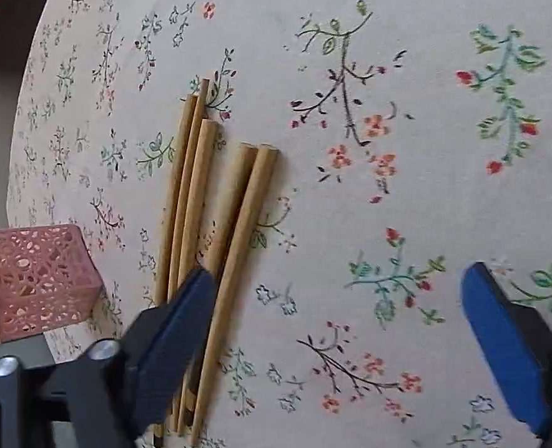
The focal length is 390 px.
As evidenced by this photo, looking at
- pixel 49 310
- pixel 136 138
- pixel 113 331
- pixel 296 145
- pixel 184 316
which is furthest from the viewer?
pixel 113 331

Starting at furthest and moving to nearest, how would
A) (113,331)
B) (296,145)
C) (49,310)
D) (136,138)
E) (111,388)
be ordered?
(113,331) > (49,310) > (136,138) > (296,145) > (111,388)

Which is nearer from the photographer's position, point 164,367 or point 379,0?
point 164,367

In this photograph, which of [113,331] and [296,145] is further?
[113,331]

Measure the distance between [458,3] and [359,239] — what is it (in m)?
0.10

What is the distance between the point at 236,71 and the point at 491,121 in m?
0.12

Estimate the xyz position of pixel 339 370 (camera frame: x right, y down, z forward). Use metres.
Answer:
(0.027, 0.070, 0.171)

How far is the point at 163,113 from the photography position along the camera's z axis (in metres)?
0.22

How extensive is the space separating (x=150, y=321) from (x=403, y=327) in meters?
0.10

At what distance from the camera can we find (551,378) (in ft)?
0.20

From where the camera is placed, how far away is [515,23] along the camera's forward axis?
0.10 m

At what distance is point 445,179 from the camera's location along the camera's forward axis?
0.13m

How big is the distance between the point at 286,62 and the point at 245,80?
0.03 m

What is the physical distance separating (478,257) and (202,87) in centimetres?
15.6

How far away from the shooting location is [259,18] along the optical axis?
17.2 centimetres

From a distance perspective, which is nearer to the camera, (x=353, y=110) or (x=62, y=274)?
(x=353, y=110)

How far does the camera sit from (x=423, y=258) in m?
0.14

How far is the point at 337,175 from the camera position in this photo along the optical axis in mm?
157

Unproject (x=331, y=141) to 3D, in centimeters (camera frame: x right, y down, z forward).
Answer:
(2.3, -3.4, 15.7)

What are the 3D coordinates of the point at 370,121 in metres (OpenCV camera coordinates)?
(0.037, -0.040, 0.145)

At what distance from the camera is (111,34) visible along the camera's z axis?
0.27m

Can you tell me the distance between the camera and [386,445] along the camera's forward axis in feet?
0.53

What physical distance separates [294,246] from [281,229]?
0.034 ft
